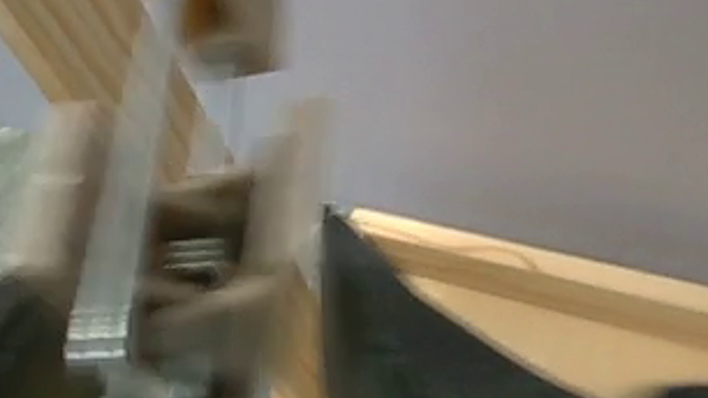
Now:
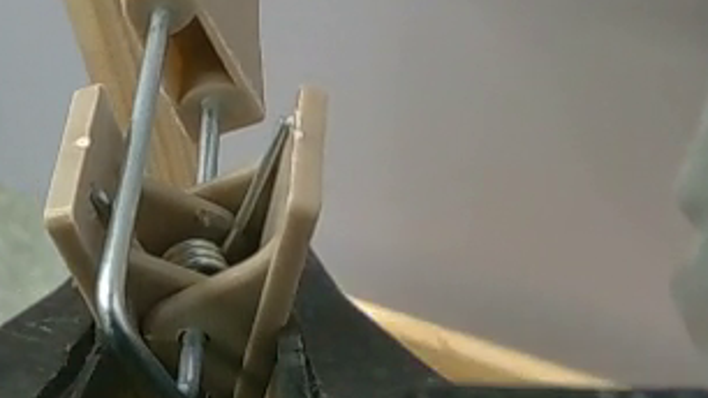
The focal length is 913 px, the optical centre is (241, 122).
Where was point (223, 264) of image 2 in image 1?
moved
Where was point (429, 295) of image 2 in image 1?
[509, 206]
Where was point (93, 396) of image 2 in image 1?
on the gripper
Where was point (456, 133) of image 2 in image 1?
[514, 30]
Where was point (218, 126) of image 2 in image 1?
moved
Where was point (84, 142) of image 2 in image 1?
moved
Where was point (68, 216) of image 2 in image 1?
moved
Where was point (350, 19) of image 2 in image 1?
out of view
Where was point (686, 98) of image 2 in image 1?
out of view
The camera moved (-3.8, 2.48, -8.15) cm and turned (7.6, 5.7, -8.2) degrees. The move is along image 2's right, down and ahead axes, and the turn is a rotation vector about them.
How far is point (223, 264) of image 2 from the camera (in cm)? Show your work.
Same point in image 1: it moved, so can't triangulate
Depth ≈ 11.3 cm
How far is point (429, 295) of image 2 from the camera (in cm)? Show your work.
Same point in image 1: (509, 206)
Lens distortion: small
With the camera's turn undone = (509, 206) rotated by (-7.6, -5.7, 8.2) degrees = (395, 358)
Parallax in y = 358 - 295 = 63 px
Pixels from centre = 358 - 122 = 236 px
Depth = (focal length × move down - pixels from centre × move ahead) / parallax = (913 × 2.48 - 236 × (-8.15)) / 63 = (2264.24 - (-1923.4)) / 63 = 4187.64 / 63 = 66.5 cm
